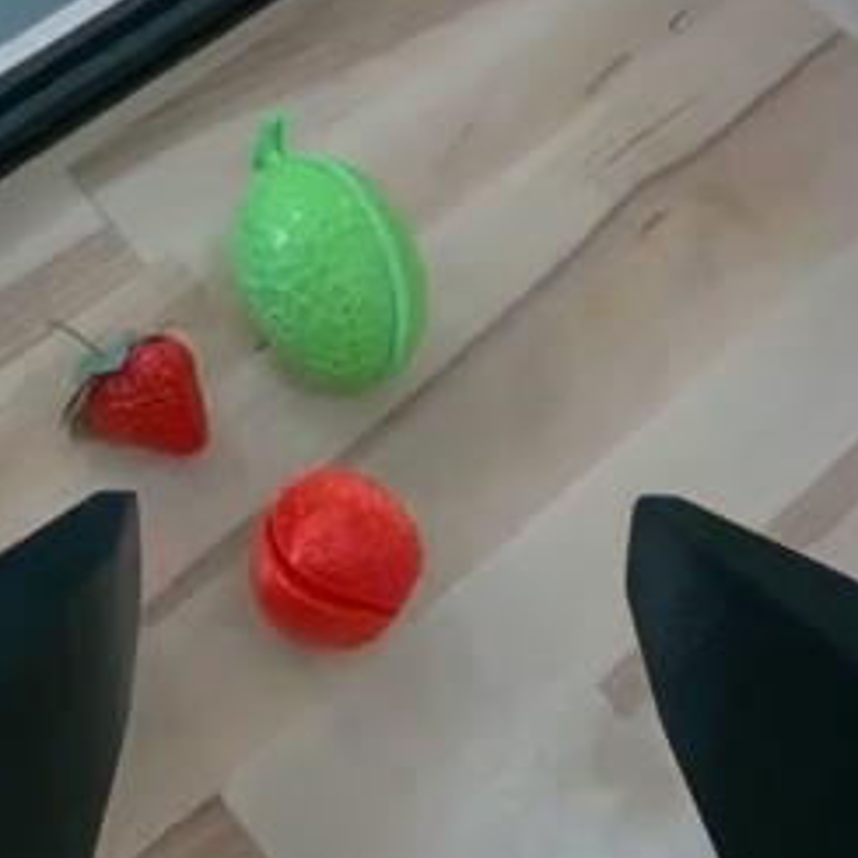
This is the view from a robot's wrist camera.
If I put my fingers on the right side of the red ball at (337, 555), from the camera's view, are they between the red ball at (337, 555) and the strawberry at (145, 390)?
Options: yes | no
no
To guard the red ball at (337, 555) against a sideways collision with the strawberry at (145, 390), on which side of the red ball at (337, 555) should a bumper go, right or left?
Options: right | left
left
